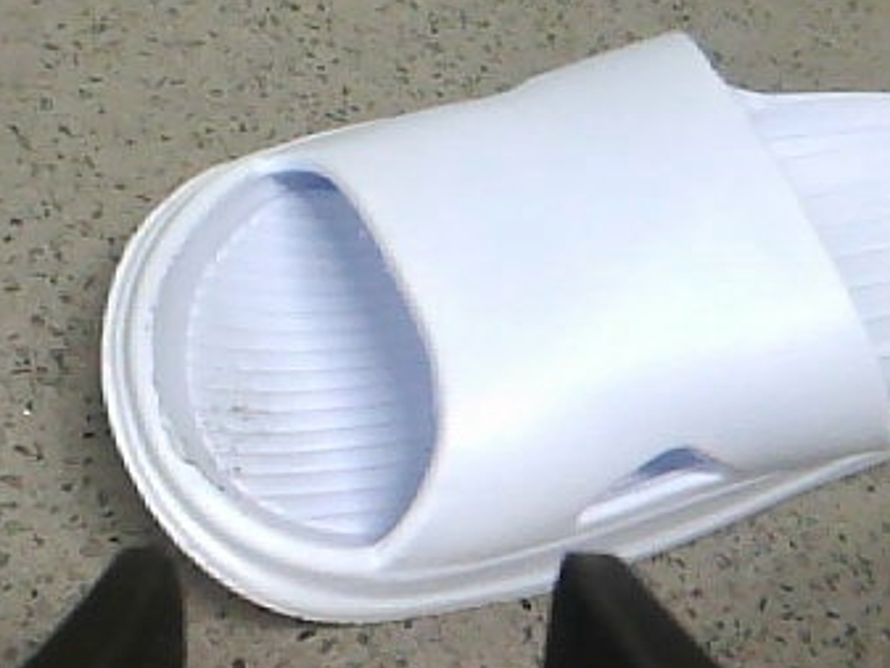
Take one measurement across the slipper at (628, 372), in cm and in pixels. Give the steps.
Real size ≈ 9.1 cm
Opposite edges: (544, 79), (677, 543)
Size in pixels = √((677 − 544)² + (543 − 79)²) = 483 px
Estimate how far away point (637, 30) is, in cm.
33.5
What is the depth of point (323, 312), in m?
0.237
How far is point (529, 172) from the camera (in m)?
0.231
